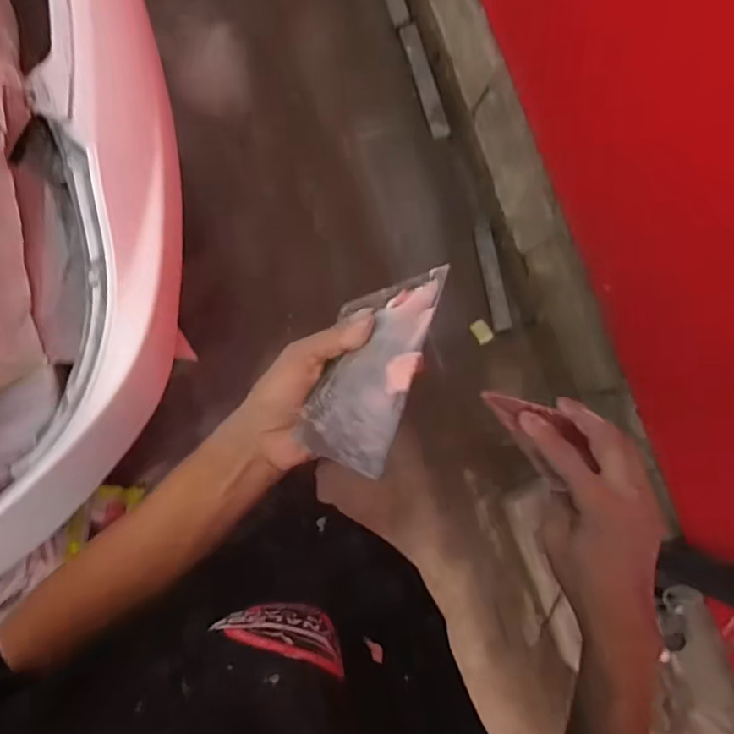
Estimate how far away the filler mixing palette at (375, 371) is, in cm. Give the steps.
Endpoints: (442, 265), (370, 479)
Physical size ~ 15.2 cm
Apparent size = sqrt((442 - 370)**2 + (479 - 265)**2) = 226 px
Focal length ~ 560 px
Distance = focal length * physical size / apparent size = 560 * 15.2 / 226 = 37.7 cm
